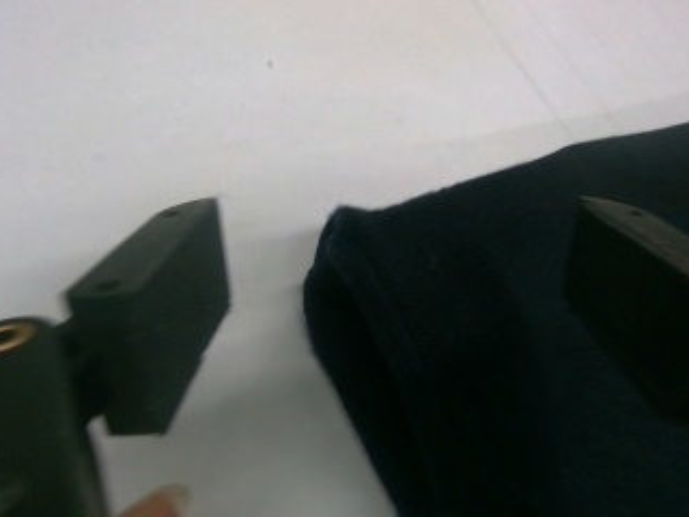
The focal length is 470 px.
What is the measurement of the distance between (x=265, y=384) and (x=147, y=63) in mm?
114

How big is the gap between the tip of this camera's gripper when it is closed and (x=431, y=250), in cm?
0.9

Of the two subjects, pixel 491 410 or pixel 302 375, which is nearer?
pixel 491 410

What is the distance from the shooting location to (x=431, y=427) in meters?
0.09

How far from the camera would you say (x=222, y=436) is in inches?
4.49

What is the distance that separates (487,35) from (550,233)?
11.9 cm

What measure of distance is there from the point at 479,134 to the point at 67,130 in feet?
0.45

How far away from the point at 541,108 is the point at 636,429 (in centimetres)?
13.3

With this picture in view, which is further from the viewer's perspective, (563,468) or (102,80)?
(102,80)

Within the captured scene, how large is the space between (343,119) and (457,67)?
62 millimetres

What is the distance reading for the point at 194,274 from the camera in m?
0.09

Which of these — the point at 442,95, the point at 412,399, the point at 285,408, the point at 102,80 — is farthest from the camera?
the point at 442,95

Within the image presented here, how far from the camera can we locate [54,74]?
150 mm

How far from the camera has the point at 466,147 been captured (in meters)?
0.17

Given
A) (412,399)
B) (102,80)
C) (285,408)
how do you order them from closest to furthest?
1. (412,399)
2. (285,408)
3. (102,80)

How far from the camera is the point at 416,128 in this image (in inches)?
6.76

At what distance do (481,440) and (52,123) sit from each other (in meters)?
0.14

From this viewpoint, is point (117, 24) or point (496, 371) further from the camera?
point (117, 24)

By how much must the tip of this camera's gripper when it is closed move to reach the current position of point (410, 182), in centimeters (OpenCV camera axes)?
(1.1, -2.2, 5.2)

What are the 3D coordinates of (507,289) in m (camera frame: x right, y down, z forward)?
(0.041, 0.008, 0.114)

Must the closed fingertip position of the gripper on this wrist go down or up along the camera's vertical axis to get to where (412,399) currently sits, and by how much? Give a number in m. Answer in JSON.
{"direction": "down", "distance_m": 0.032}

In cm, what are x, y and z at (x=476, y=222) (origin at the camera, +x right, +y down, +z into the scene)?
(3.5, -0.9, 12.0)

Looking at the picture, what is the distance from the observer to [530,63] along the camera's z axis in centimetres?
20.5

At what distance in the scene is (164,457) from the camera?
0.11 m

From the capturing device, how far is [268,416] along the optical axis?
11.8 centimetres

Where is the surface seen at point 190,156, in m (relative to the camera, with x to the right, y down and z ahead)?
(-0.047, -0.031, 0.146)

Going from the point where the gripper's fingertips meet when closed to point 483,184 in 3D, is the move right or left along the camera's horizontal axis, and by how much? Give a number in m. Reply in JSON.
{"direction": "right", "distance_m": 0.028}
